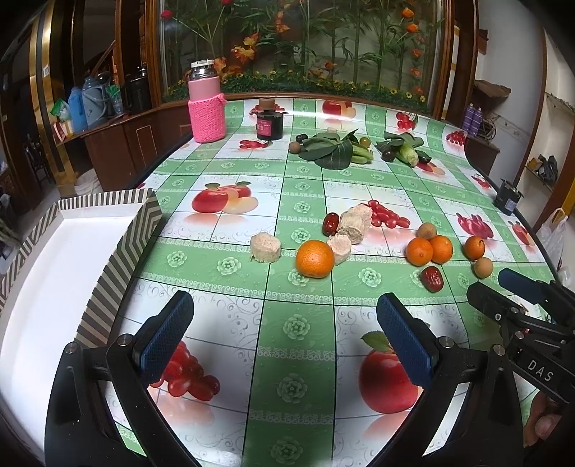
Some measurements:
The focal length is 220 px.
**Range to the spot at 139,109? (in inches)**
~38.8 in

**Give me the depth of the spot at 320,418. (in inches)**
~4.3 in

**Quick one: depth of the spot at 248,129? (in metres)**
~0.503 m

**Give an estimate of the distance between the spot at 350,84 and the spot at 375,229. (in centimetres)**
~122.9 cm

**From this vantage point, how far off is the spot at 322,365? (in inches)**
~5.5 in

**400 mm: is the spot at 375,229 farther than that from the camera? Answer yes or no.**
no

